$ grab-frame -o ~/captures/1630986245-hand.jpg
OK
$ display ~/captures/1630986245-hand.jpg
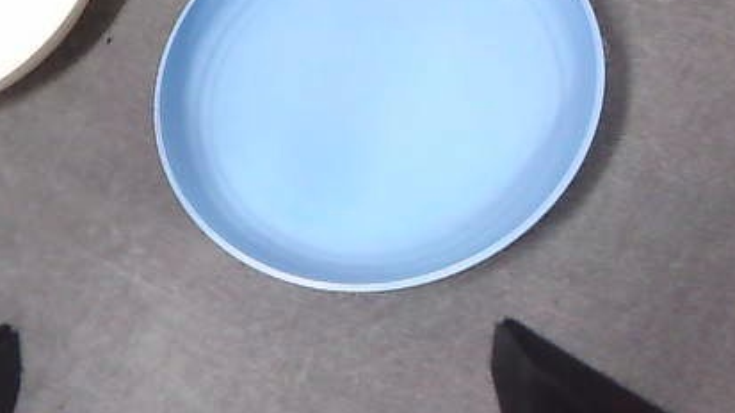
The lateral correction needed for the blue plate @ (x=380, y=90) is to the right.
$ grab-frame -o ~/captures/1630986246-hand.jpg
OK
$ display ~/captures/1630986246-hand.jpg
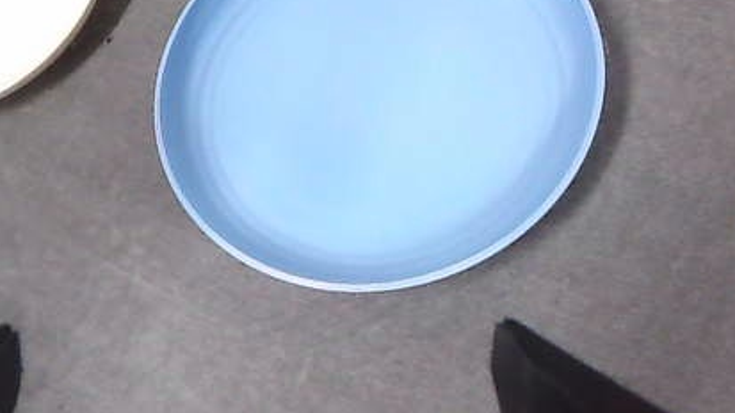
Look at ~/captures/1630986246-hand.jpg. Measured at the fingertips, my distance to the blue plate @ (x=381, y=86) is 27.0cm.
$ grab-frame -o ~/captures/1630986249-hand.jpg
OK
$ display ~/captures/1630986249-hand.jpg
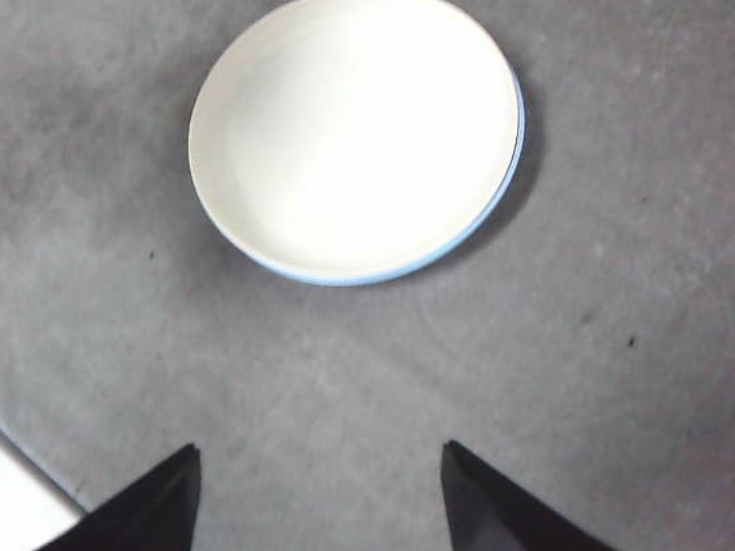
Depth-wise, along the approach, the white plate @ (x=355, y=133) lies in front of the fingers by 31.3cm.
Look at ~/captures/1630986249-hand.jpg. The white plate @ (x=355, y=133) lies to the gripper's right.
